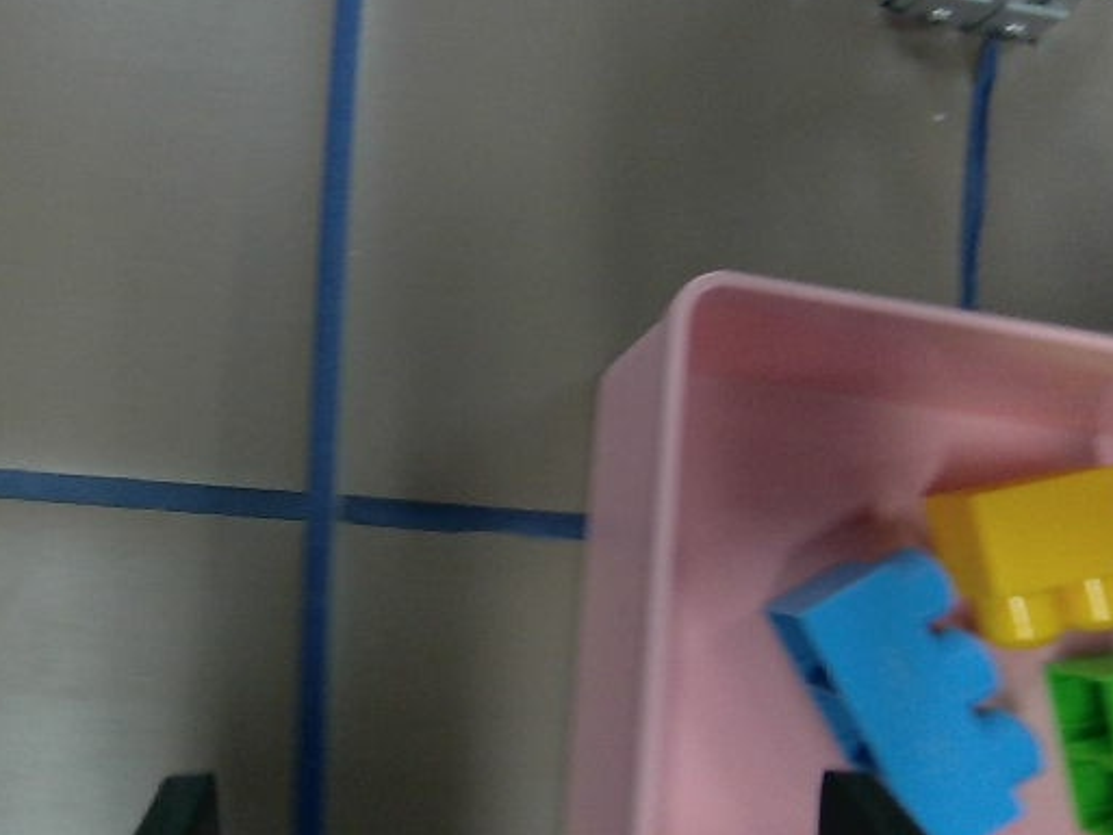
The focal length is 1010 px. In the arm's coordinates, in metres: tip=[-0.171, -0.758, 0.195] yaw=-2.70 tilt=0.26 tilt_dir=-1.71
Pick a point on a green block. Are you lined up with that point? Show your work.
Green block: pixel (1094, 690)
Going straight down, the gripper lands at: (407, 644)
Gap right in the picture ≈ 0.250 m
Gap up in the picture ≈ -0.024 m
Picture right, in the arm's axes = (cos(yaw), sin(yaw)) = (cos(-2.70), sin(-2.70)) = (-0.904, -0.427)
Picture up, in the arm's axes = (-sin(yaw), cos(yaw)) = (0.427, -0.904)
Move = gap right × picture right + gap up × picture up = 0.250 × (-0.904, -0.427) + (-0.024) × (0.427, -0.904) = (-0.236, -0.085) m
Goal = tip + move = (-0.171, -0.758) + (-0.236, -0.085) = (-0.407, -0.843) m
Distance to move = √((-0.236)² + (-0.085)²) = 0.251 m
Lined up (within 0.02 m)? 0.251 ≥ 0.02, so no
